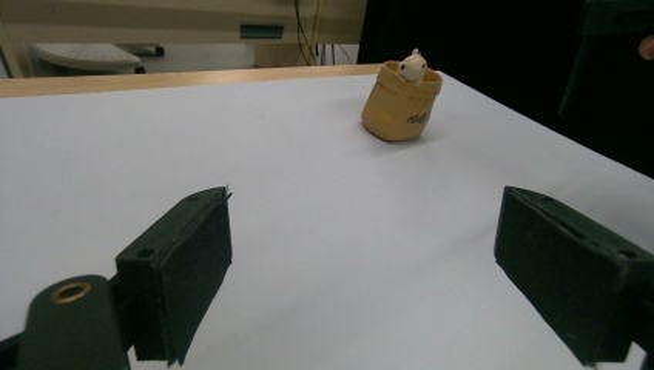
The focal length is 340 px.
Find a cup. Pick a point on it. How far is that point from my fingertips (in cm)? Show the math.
Where the fingertips would meet: at (355, 207), depth ~ 11.4 cm
Cup: at (403, 105), depth ~ 37.6 cm
Ahead = object depth - fingertip depth = 37.6 - 11.4 = 26.2 cm
Right of the fingertips ~ 7.6 cm
Down from the fingertips ~ -9.7 cm
Distance = sqrt(ahead**2 + right**2 + down**2) = sqrt(26.2**2 + 7.6**2 + (-9.7)**2) = 29.0 cm
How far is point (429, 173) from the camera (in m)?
0.367
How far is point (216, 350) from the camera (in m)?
0.180
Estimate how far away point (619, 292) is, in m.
0.061
